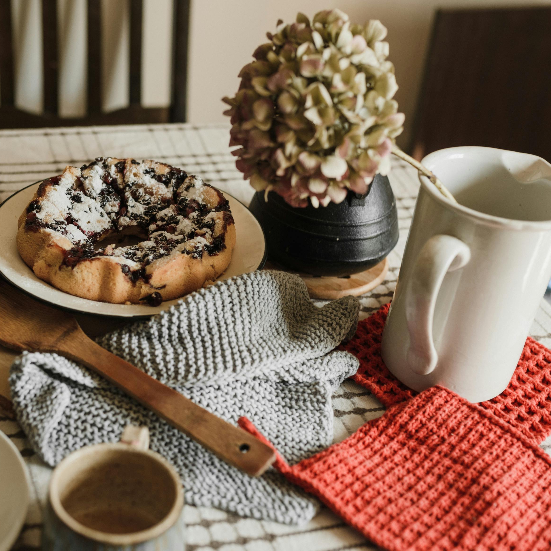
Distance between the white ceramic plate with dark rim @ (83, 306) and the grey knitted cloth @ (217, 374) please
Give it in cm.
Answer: ~13.3cm.
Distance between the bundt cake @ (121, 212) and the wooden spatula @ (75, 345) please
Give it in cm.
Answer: ~19.8cm.
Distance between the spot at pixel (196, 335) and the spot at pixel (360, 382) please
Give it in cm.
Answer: ~15.0cm.
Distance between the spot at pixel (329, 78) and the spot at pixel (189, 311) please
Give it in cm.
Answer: ~21.3cm.
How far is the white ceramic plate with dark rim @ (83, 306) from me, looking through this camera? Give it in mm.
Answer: ~859mm.
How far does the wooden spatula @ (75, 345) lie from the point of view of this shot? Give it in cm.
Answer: ~82.8cm.
